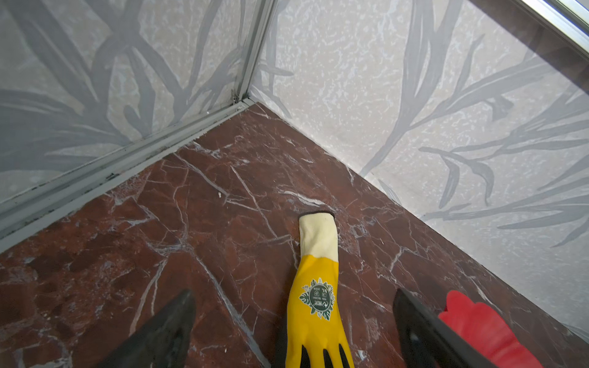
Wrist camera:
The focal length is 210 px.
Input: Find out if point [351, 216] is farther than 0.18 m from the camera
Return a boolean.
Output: true
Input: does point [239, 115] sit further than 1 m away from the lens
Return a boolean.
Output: false
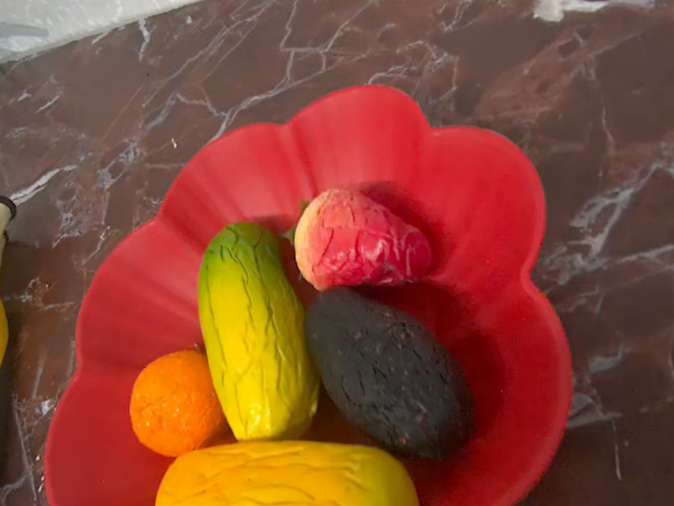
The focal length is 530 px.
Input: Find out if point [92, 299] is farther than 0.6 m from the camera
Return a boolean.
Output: false
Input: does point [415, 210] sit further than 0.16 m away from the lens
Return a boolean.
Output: true
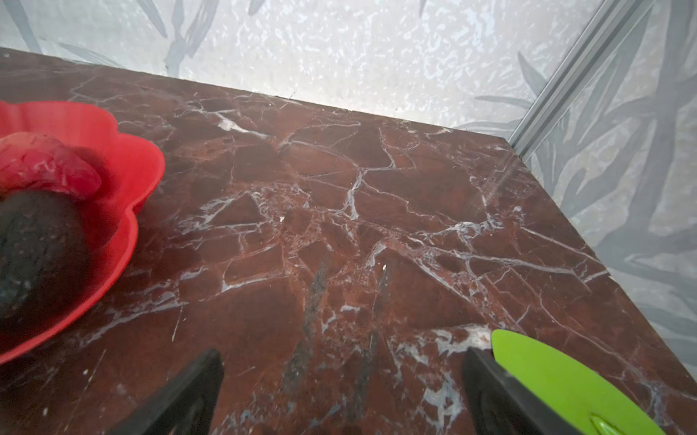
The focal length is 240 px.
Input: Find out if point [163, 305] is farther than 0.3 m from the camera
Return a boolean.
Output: false
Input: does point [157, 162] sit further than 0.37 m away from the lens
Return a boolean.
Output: false
